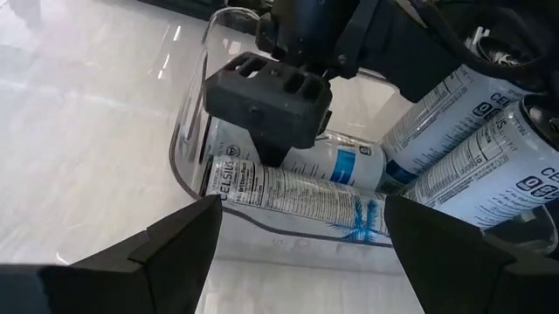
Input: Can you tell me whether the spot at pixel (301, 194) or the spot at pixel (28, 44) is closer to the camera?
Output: Checking the spot at pixel (301, 194) against the spot at pixel (28, 44), the one with less depth is the spot at pixel (301, 194).
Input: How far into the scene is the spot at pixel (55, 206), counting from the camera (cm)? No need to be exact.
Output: Relative to the camera, the spot at pixel (55, 206) sits at a depth of 20 cm.
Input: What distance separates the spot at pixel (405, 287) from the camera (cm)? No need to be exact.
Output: From the look of it, the spot at pixel (405, 287) is 25 cm from the camera.
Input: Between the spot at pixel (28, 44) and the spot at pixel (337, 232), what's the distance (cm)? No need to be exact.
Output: Measured point to point, the spot at pixel (28, 44) and the spot at pixel (337, 232) are 33 cm apart.
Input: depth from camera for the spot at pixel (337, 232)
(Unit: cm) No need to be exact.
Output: In this image, the depth of the spot at pixel (337, 232) is roughly 19 cm.
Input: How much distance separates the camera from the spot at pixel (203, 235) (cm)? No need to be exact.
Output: In this image, the depth of the spot at pixel (203, 235) is roughly 9 cm.
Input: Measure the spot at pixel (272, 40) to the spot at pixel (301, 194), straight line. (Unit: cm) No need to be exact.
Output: A straight line from the spot at pixel (272, 40) to the spot at pixel (301, 194) would be 10 cm long.
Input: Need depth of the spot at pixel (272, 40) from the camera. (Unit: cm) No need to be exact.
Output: The spot at pixel (272, 40) has a depth from the camera of 18 cm.
